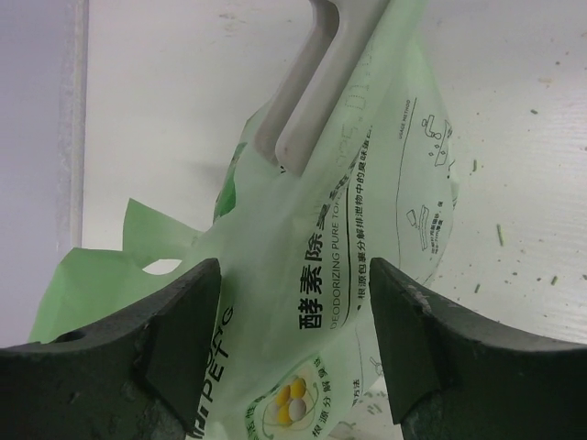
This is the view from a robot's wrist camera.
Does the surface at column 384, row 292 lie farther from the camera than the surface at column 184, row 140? nope
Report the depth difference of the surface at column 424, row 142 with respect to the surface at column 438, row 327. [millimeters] about 100mm
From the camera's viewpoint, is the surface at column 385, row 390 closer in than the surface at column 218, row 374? nope
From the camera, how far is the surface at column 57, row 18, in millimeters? about 442mm
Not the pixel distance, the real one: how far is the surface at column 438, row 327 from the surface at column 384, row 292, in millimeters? about 44mm
